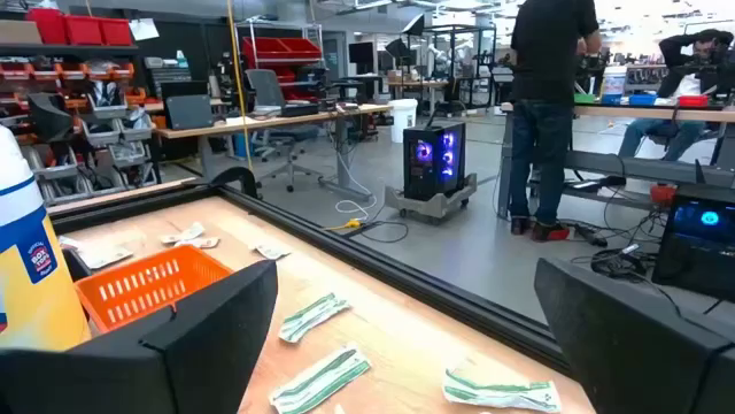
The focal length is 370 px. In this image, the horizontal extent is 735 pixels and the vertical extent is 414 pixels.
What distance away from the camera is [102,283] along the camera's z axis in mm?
357

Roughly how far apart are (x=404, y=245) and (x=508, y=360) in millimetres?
1753

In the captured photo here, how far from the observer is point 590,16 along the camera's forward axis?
163.1cm

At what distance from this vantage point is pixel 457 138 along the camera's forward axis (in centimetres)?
239.0

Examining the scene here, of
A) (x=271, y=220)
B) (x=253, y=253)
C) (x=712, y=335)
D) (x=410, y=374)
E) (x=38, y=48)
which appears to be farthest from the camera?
(x=38, y=48)

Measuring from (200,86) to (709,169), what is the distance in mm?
2413

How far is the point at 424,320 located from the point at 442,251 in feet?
5.349

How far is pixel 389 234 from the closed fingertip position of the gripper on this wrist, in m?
2.093

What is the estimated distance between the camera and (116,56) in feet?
5.938

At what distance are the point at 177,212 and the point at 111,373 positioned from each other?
2.301ft

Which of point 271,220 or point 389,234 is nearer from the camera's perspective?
point 271,220

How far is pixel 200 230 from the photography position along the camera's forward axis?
0.578m

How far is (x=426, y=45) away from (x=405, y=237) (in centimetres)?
297.8

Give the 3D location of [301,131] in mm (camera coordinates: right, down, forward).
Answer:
(-558, -648, 3141)

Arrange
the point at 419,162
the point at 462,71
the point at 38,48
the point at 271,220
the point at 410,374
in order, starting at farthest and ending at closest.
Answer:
the point at 462,71
the point at 419,162
the point at 38,48
the point at 271,220
the point at 410,374

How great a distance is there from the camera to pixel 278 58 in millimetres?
3587

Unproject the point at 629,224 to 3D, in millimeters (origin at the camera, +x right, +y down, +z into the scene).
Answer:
(1499, 93, 2104)

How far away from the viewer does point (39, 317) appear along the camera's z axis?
0.245 metres

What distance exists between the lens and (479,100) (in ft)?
14.544

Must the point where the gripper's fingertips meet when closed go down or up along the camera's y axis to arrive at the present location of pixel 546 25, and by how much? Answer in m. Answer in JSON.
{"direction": "up", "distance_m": 0.844}

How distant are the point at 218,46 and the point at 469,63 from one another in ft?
8.842

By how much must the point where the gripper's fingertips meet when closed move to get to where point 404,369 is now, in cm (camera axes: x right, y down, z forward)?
(2.0, 11.4, 19.7)

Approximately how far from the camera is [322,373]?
304 millimetres

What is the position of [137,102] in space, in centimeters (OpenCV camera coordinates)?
(-122.6, -56.1, 196.2)

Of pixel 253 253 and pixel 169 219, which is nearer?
pixel 253 253

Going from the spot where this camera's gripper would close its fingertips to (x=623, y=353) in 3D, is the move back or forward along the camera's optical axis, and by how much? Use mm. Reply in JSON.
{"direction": "back", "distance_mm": 35}

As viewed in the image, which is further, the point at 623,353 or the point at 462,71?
the point at 462,71
